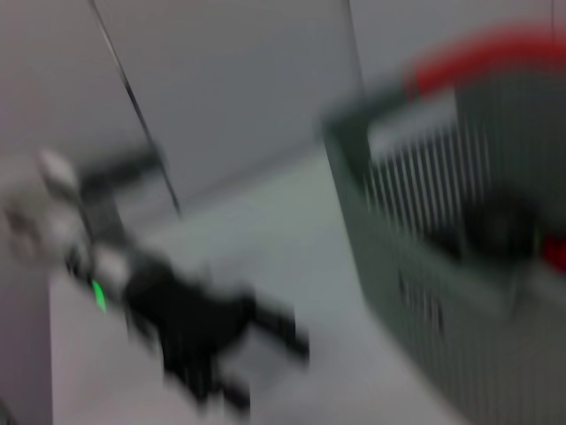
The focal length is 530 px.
Q1. How big is the depth gap between the spot at (258, 86) and the spot at (301, 305)?
A1. Something like 203mm.

Q2. How big is the depth gap between the spot at (292, 65) and the spot at (75, 248)?
A2. Something like 334mm.

Q3. How far is the spot at (253, 117) from me, looking through this camera?
A3. Looks like 904mm.

Q4. Along the viewing direction, how far away is the spot at (205, 97)?
A4. 868mm from the camera.

Q5. From this vantage point, how far off is the spot at (172, 104)?
A5. 855mm from the camera.

Q6. Length of the straight line joining the spot at (301, 305) and the spot at (292, 65)?
A6. Just about 420mm.

